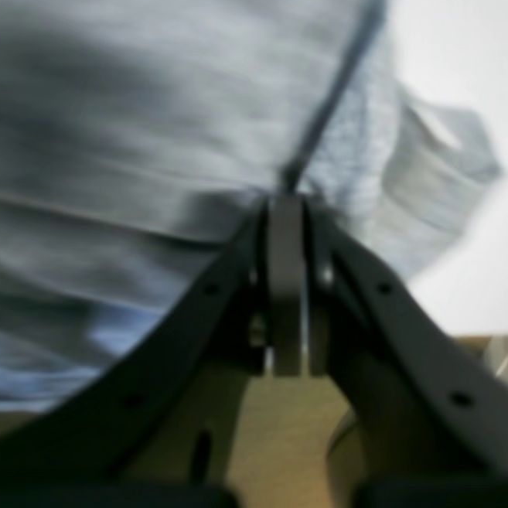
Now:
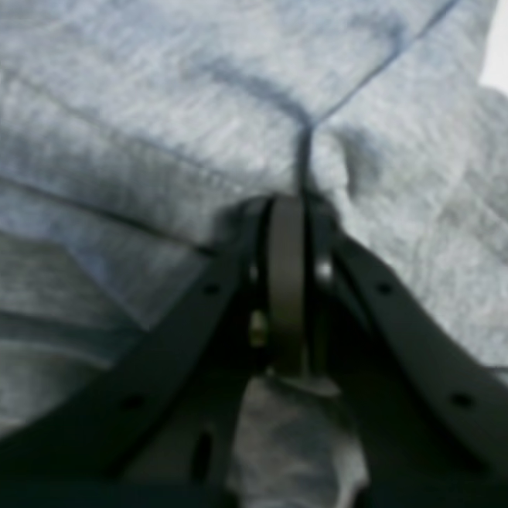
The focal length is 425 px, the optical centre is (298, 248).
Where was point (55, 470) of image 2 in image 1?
on the gripper
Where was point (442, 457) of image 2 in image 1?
on the gripper
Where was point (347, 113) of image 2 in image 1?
out of view
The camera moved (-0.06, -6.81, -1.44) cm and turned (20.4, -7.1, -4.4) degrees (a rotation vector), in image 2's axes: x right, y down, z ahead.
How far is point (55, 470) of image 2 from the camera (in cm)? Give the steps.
Same point in image 1: it moves with the camera, so can't triangulate
Depth ≈ 4.7 cm
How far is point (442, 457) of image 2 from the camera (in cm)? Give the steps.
Same point in image 1: it moves with the camera, so can't triangulate
Depth ≈ 5.7 cm
